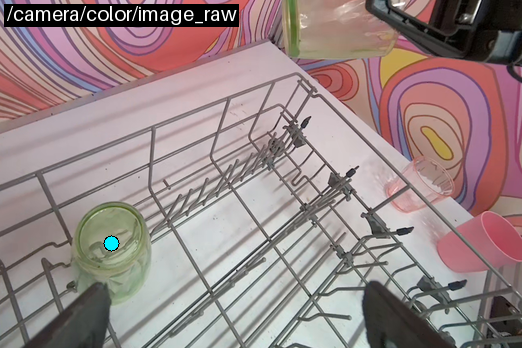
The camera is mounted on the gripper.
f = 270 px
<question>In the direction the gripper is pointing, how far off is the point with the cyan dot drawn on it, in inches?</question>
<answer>5.1 in</answer>
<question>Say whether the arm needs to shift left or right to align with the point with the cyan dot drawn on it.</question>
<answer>left</answer>
